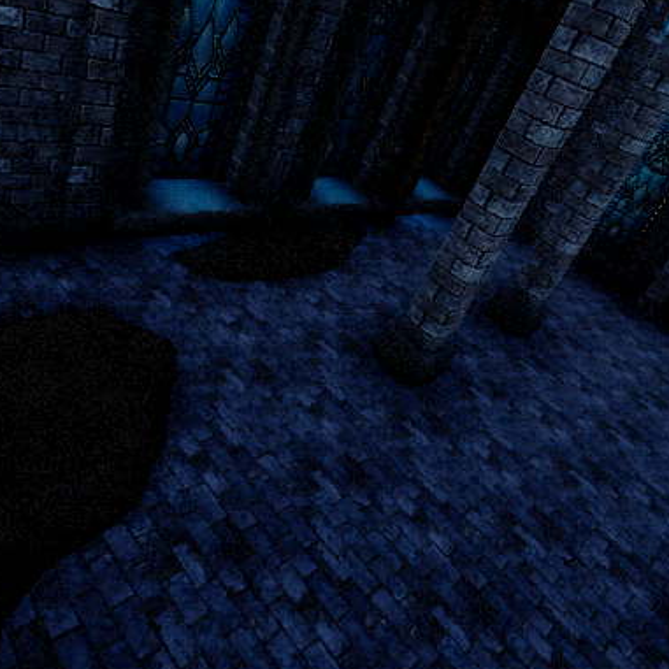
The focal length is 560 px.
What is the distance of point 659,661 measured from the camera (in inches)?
206

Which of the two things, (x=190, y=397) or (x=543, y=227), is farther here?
(x=543, y=227)

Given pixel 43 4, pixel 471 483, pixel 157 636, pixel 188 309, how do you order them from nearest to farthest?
pixel 157 636 < pixel 43 4 < pixel 471 483 < pixel 188 309

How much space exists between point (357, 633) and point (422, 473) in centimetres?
193

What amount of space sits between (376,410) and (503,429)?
5.67 feet

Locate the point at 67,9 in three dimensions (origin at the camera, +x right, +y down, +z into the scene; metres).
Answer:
(-2.59, -3.16, 5.10)

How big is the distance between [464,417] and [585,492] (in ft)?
5.05

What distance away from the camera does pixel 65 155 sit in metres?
6.04

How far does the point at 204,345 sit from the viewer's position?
627cm

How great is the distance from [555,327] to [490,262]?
443cm

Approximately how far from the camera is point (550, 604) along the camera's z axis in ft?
17.3

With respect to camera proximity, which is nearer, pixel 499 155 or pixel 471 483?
pixel 499 155

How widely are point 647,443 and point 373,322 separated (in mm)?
4118

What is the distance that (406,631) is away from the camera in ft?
14.9

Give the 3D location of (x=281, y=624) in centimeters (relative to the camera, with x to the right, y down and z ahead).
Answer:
(-39, 205, 419)

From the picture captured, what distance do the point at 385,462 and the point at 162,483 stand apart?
227 cm

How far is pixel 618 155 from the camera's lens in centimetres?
775

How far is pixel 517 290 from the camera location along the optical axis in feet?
30.0

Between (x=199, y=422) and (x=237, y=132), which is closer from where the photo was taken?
(x=199, y=422)

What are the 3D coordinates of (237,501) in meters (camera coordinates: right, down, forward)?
(-0.83, 1.39, 4.85)

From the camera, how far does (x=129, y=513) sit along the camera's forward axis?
439 centimetres

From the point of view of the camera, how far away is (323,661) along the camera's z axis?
13.5 ft

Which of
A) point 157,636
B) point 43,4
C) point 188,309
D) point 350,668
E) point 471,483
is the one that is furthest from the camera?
point 188,309
